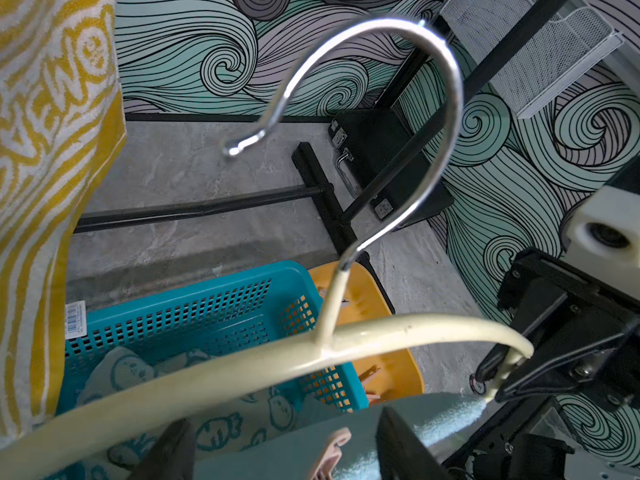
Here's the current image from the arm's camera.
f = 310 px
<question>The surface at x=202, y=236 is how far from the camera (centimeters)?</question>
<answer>About 49.6 centimeters.</answer>
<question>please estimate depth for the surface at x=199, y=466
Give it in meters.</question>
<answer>About 0.225 meters.</answer>
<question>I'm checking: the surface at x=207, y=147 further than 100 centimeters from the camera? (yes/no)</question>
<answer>No.</answer>
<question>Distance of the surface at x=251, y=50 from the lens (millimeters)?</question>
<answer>About 594 millimeters.</answer>
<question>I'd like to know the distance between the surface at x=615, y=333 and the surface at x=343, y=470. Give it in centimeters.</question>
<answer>About 18.2 centimeters.</answer>
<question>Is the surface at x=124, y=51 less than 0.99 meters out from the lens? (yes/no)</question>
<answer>Yes.</answer>
